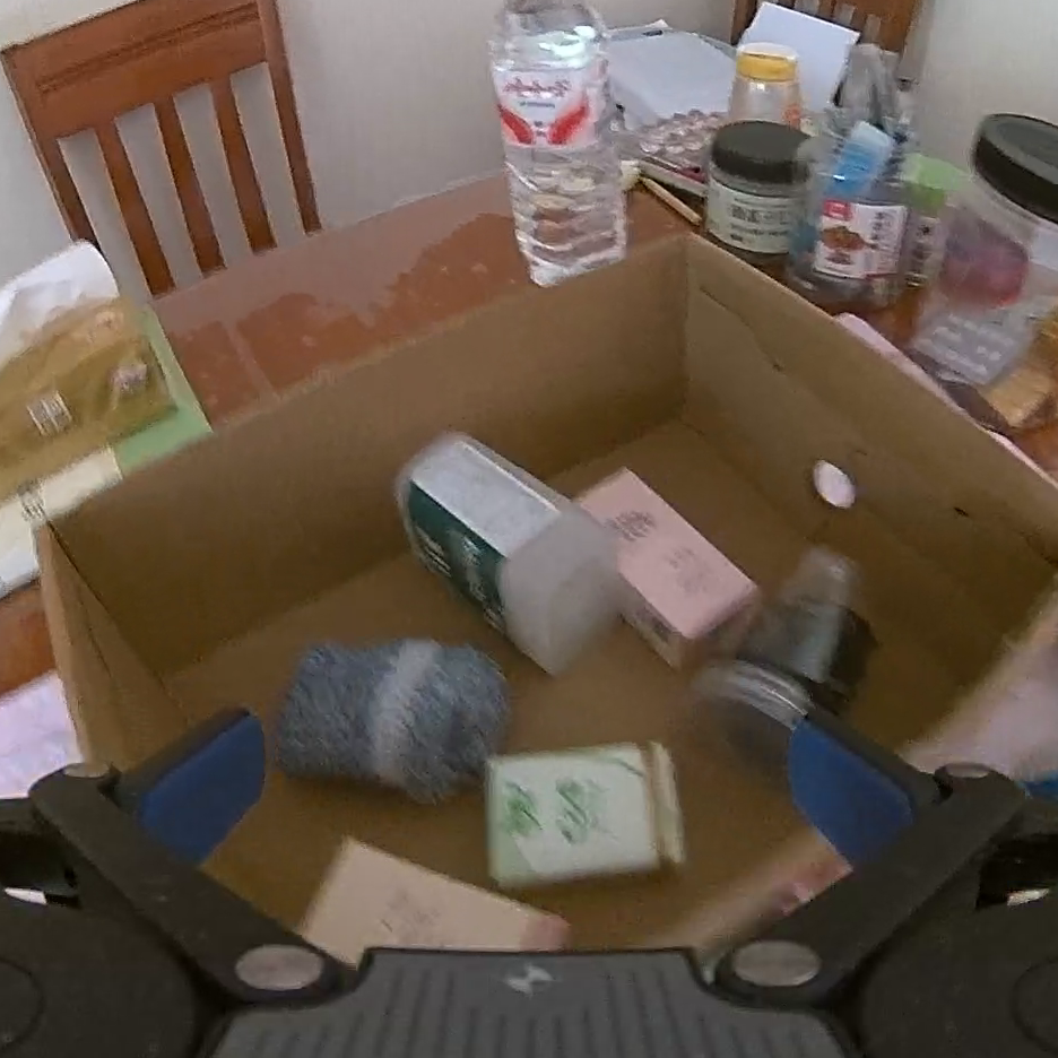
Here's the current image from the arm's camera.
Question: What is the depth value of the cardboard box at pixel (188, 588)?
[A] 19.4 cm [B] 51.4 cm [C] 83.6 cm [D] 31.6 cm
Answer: [D] 31.6 cm

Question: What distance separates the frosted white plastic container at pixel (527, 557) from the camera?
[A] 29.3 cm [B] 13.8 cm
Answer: [A] 29.3 cm

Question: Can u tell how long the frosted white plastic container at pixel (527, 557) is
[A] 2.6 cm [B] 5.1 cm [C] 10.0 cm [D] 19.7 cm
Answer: [C] 10.0 cm

